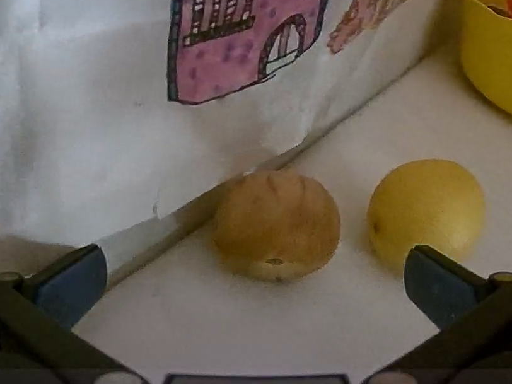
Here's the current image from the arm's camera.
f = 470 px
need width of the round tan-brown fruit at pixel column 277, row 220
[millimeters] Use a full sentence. From the image, the width of the round tan-brown fruit at pixel column 277, row 220 is estimated at 48 mm.
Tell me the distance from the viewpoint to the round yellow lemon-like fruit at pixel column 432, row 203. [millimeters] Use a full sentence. As far as I can tell, the round yellow lemon-like fruit at pixel column 432, row 203 is 190 mm from the camera.
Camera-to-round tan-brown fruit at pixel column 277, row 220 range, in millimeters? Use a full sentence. The round tan-brown fruit at pixel column 277, row 220 appears at a camera distance of 167 mm.
